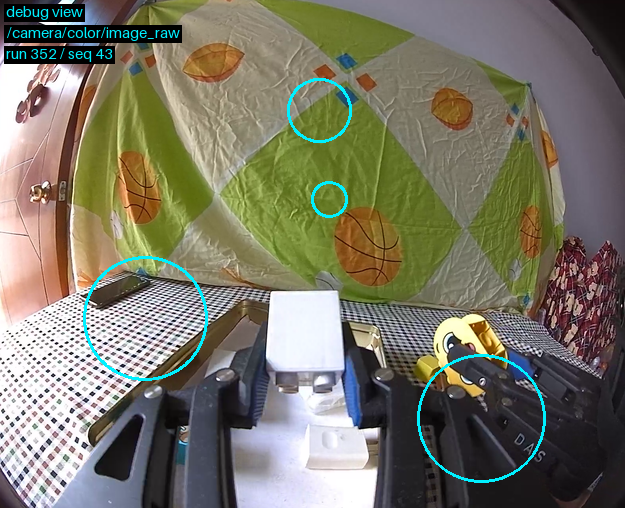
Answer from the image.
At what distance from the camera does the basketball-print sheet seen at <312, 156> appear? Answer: 433 millimeters
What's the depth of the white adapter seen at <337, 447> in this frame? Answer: 137 millimeters
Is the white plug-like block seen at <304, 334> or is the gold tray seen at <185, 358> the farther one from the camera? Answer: The gold tray
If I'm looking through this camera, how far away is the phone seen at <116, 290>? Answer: 351 millimeters
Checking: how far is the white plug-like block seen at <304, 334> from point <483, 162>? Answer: 628 millimeters
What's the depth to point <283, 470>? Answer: 125 millimeters
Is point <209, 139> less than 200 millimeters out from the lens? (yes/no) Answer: No
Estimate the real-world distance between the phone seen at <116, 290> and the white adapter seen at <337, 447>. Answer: 459 millimeters
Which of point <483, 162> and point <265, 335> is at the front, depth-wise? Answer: Point <265, 335>
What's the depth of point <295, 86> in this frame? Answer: 404 millimeters
